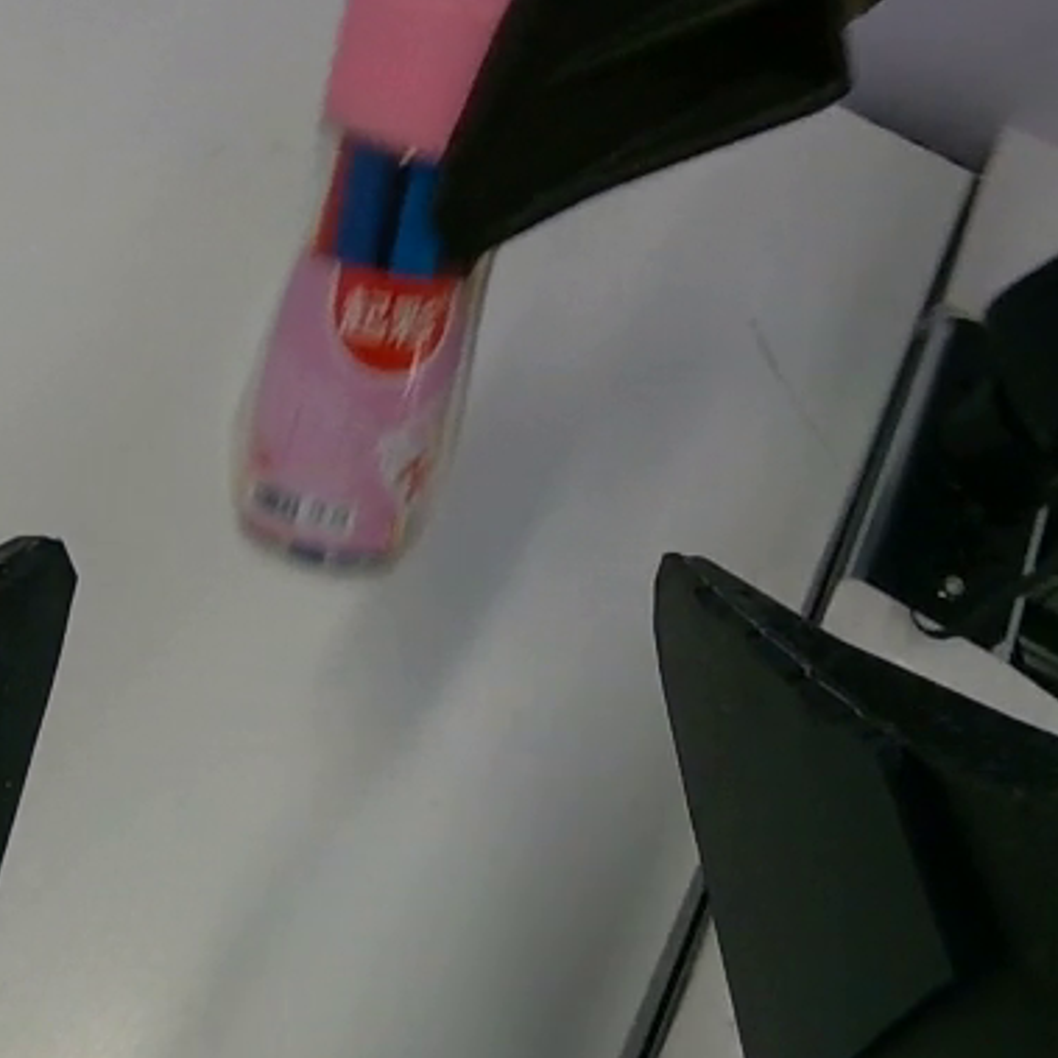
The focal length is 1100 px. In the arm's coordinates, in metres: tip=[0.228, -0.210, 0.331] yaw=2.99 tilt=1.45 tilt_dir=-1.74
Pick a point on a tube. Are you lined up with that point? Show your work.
Tube: pixel (367, 372)
Spot straight below the gripper: (249, 938)
Error right in the image ~ 0.006 m
Error up in the image ~ 0.067 m
Image right, in the arm's axes = (cos(yaw), sin(yaw)) = (cos(2.99), sin(2.99)) = (-0.989, 0.151)
Image up, in the arm's axes = (-sin(yaw), cos(yaw)) = (-0.151, -0.989)
Move = error right * image right + error up * image up = 0.006 * (-0.989, 0.151) + 0.067 * (-0.151, -0.989) = (-0.016, -0.065) m
Target = tip + move = (0.228, -0.210) + (-0.016, -0.065) = (0.212, -0.275) m
Distance to move = sqrt((-0.016)**2 + (-0.065)**2) = 0.067 m
Lined up (within 0.02 m)? 0.067 >= 0.02, so no
